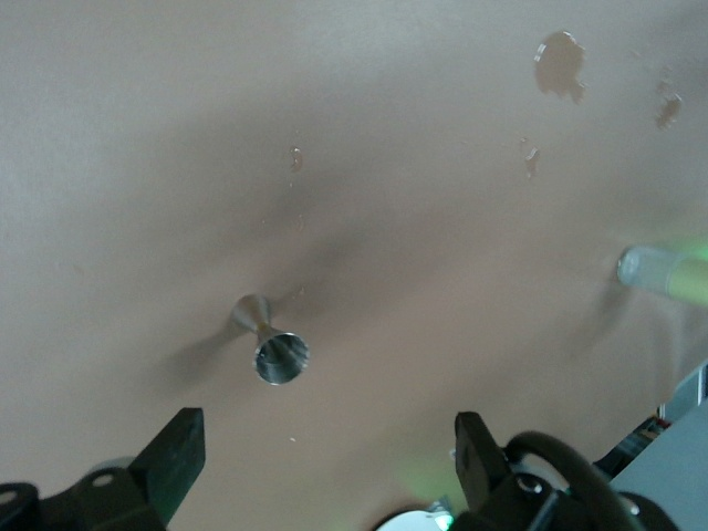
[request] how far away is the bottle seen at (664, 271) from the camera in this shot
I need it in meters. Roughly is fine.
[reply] roughly 0.68 m
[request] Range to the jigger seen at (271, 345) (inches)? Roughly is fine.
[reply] roughly 14 in
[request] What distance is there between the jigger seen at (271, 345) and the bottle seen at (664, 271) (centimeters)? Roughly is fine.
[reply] roughly 65 cm
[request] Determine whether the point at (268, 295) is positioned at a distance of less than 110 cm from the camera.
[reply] yep
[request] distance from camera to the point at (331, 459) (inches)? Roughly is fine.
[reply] roughly 22 in
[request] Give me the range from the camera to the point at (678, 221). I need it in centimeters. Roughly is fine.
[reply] roughly 80 cm
